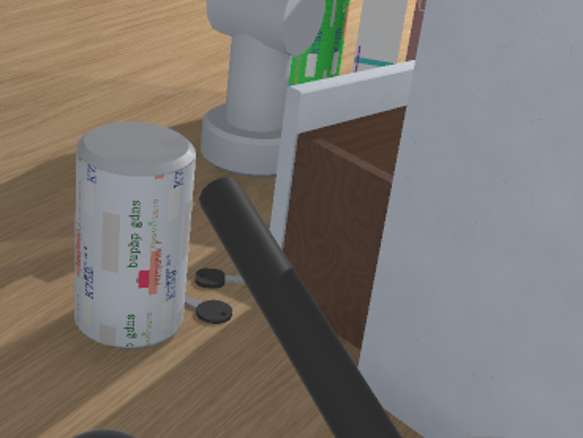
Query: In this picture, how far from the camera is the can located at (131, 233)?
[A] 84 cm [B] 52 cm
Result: B
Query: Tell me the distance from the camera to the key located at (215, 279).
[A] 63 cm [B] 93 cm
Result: A
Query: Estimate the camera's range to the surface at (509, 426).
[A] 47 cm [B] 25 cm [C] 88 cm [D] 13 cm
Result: A
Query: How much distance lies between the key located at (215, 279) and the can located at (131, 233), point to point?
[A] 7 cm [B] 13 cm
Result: B
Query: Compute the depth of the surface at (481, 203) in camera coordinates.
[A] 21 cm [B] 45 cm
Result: B
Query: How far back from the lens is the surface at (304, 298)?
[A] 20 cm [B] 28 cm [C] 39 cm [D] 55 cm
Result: C
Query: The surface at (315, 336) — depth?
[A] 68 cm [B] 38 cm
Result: B
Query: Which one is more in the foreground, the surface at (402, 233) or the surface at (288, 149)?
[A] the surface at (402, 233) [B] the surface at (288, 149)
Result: A
